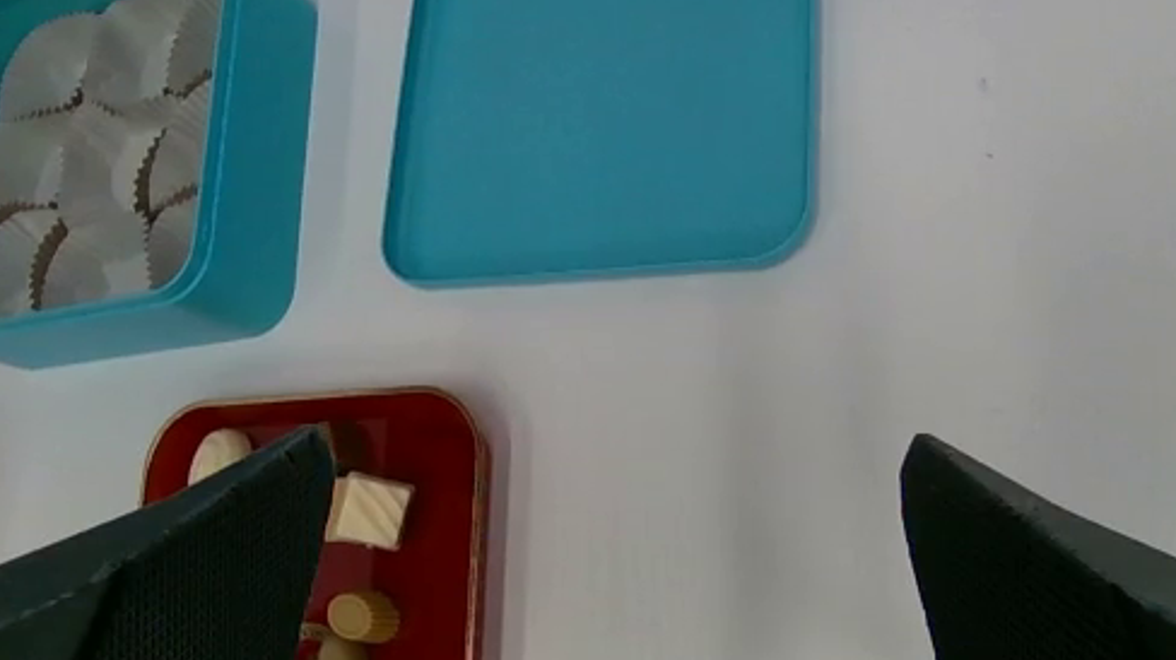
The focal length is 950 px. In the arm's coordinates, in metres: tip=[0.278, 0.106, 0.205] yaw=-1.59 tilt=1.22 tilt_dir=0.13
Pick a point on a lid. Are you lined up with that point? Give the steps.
Lid: at (608, 68)
Spot straight below the gripper: (831, 561)
Gap right in the image ≈ -0.080 m
Gap up in the image ≈ 0.205 m
Image right, in the arm's axes = (cos(yaw), sin(yaw)) = (cos(-1.59), sin(-1.59)) = (-0.019, -1.000)
Image up, in the arm's axes = (-sin(yaw), cos(yaw)) = (1.000, -0.019)
Move = gap right * image right + gap up * image up = -0.080 * (-0.019, -1.000) + 0.205 * (1.000, -0.019) = (0.207, 0.076) m
Target = tip + move = (0.278, 0.106) + (0.207, 0.076) = (0.485, 0.182) m
Distance to move = sqrt(0.207^2 + 0.076^2) = 0.221 m
Lined up (within 0.02 m)? 0.221 >= 0.02, so no
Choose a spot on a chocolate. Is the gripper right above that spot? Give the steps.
Chocolate: at (367, 509)
Spot straight below the gripper: (831, 561)
Gap right in the image ≈ -0.171 m
Gap up in the image ≈ 0.022 m
Image right, in the arm's axes = (cos(yaw), sin(yaw)) = (cos(-1.59), sin(-1.59)) = (-0.019, -1.000)
Image up, in the arm's axes = (-sin(yaw), cos(yaw)) = (1.000, -0.019)
Move = gap right * image right + gap up * image up = -0.171 * (-0.019, -1.000) + 0.022 * (1.000, -0.019) = (0.025, 0.171) m
Target = tip + move = (0.278, 0.106) + (0.025, 0.171) = (0.303, 0.277) m
Distance to move = sqrt(0.025^2 + 0.171^2) = 0.173 m
Lined up (within 0.02 m)? 0.173 >= 0.02, so no
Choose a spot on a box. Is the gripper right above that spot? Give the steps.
Box: at (254, 131)
Spot straight below the gripper: (831, 561)
Gap right in the image ≈ -0.232 m
Gap up in the image ≈ 0.187 m
Image right, in the arm's axes = (cos(yaw), sin(yaw)) = (cos(-1.59), sin(-1.59)) = (-0.019, -1.000)
Image up, in the arm's axes = (-sin(yaw), cos(yaw)) = (1.000, -0.019)
Move = gap right * image right + gap up * image up = -0.232 * (-0.019, -1.000) + 0.187 * (1.000, -0.019) = (0.191, 0.228) m
Target = tip + move = (0.278, 0.106) + (0.191, 0.228) = (0.469, 0.334) m
Distance to move = sqrt(0.191^2 + 0.228^2) = 0.297 m
Lined up (within 0.02 m)? 0.297 >= 0.02, so no
